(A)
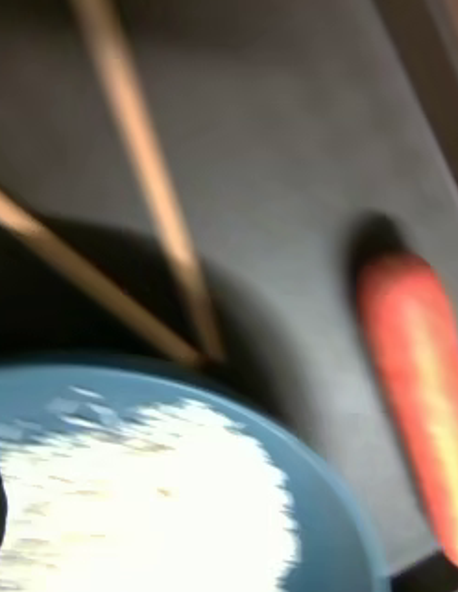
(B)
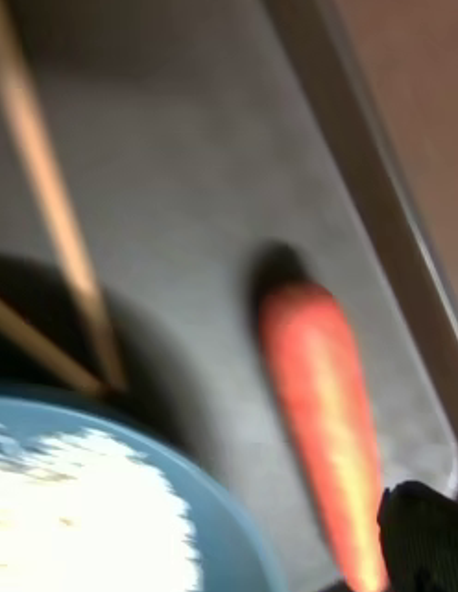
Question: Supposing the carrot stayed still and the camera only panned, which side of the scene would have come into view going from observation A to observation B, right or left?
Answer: right

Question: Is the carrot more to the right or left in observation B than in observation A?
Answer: left

